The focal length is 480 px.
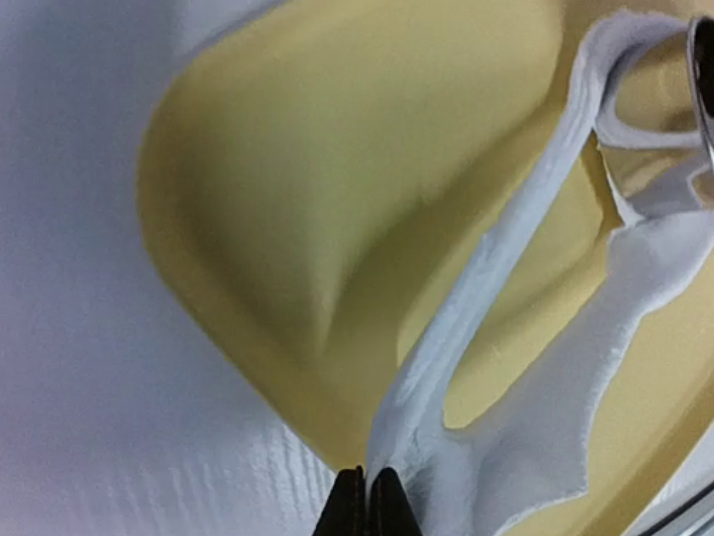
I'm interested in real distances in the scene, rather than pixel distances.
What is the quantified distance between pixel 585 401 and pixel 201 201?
11.2 cm

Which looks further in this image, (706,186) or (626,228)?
(626,228)

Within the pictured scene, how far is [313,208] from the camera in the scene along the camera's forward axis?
0.366 feet

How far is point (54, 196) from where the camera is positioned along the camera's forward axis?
93 millimetres

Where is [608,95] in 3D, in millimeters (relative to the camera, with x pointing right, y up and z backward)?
(73, 49, -122)

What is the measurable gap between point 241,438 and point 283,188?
63 millimetres

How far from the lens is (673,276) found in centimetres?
13.2

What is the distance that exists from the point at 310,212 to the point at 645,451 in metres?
0.175

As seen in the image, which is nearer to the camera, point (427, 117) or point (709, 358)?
point (427, 117)

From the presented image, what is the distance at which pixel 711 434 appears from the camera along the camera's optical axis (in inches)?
7.71

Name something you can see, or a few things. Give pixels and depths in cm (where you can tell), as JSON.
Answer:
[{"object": "steel ring cutter", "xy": [709, 121]}, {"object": "yellow cutting board", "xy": [312, 191], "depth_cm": 11.1}, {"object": "dough", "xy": [646, 268], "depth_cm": 13.3}]

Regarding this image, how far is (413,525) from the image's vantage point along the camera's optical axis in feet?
0.237

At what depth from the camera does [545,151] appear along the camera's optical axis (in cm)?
12.5

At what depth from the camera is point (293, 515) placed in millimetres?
125

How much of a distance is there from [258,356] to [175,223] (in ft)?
0.120

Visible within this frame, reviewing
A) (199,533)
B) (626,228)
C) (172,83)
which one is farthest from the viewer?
(626,228)

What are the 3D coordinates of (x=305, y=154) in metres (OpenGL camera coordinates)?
(-0.012, 0.026, -0.109)

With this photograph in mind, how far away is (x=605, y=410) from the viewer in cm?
15.8
